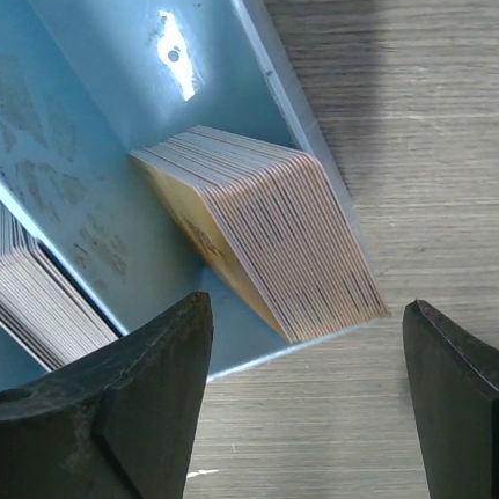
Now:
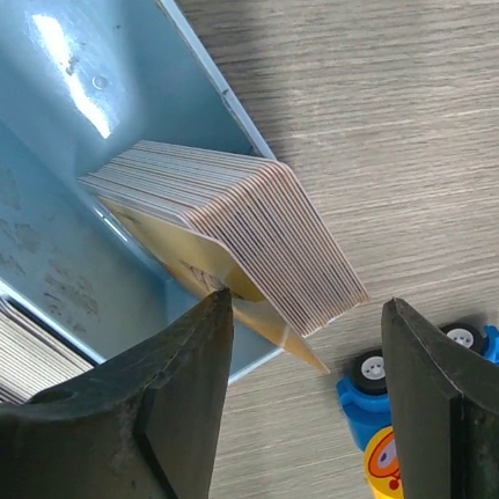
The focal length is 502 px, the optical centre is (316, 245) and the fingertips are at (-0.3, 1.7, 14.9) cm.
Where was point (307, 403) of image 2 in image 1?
[382, 404]
